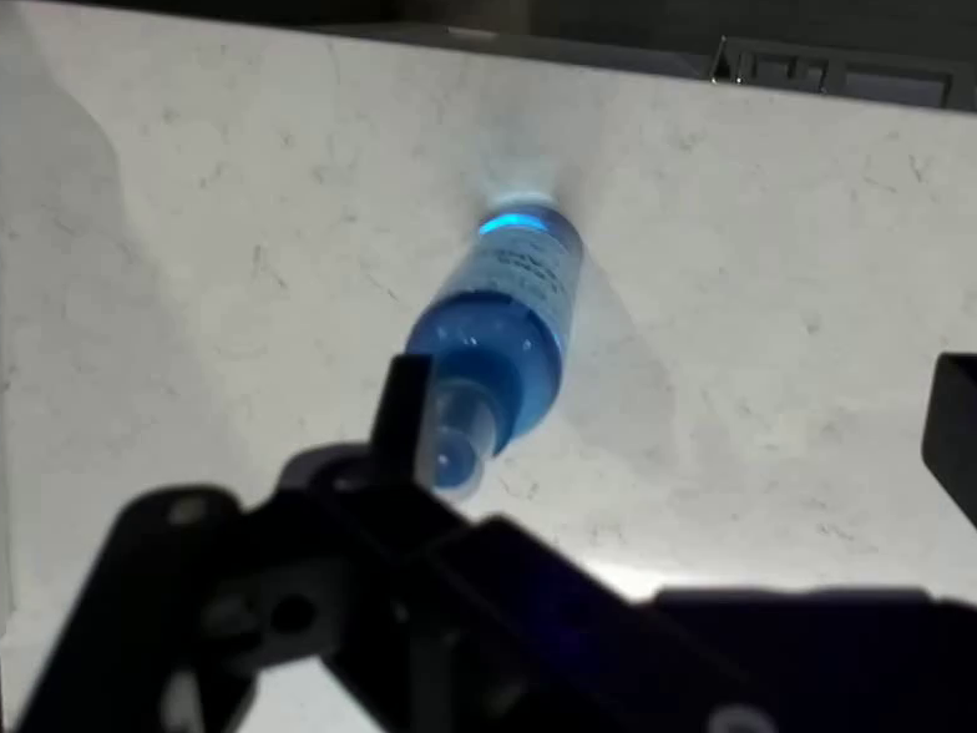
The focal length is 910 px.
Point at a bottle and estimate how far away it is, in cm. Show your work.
Pixel: (491, 329)
Edge pixels: (429, 306), (559, 391)
Apparent span = √((559 − 429)² + (391 − 306)²) = 155 px
Actual span ≈ 4.4 cm
Distance = focal length × actual span ÷ apparent span = 910 × 4.4 ÷ 155 = 25.8 cm
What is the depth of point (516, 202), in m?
0.394
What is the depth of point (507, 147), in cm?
38.8
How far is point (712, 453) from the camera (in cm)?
41.8
